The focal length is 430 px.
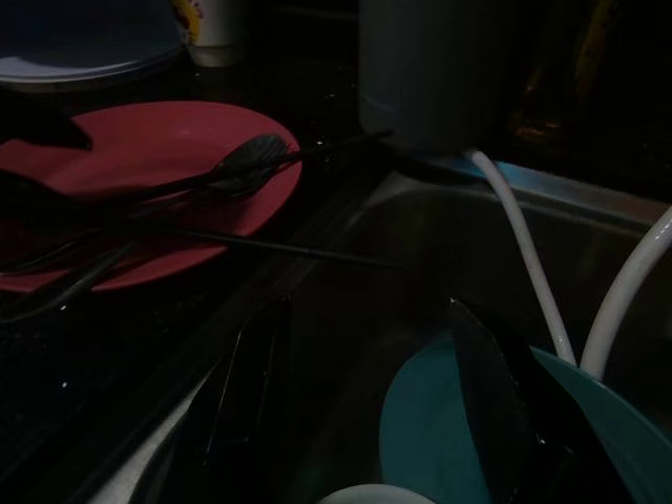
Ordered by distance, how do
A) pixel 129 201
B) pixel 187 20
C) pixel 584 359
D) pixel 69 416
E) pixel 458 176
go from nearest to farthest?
pixel 69 416, pixel 584 359, pixel 129 201, pixel 458 176, pixel 187 20

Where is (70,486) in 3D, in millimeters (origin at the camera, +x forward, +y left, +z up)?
(162, 103, -94)

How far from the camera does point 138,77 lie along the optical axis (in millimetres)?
436

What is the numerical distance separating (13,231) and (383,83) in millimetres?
257

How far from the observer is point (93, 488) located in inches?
6.57

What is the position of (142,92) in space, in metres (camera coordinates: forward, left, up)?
(0.416, 0.191, 0.149)

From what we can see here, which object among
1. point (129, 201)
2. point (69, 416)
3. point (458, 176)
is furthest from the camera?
point (458, 176)

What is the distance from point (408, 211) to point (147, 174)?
0.644 feet

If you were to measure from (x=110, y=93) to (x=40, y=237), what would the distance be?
0.23 metres

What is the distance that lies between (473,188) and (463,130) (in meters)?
0.05

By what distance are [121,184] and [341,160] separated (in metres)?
0.16

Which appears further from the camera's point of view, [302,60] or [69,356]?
[302,60]

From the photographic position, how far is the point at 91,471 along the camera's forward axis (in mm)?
168

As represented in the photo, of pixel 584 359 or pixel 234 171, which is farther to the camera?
pixel 234 171

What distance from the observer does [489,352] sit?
0.285ft

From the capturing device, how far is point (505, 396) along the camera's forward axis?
0.08 m

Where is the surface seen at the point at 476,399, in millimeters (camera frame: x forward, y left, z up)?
(92, -31, -34)

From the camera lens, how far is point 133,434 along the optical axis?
0.18 metres

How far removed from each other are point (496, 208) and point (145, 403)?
27.9cm

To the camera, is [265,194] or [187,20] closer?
[265,194]

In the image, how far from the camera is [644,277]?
20.9 centimetres

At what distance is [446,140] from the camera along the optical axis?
13.01 inches

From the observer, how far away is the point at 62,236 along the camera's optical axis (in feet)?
0.79
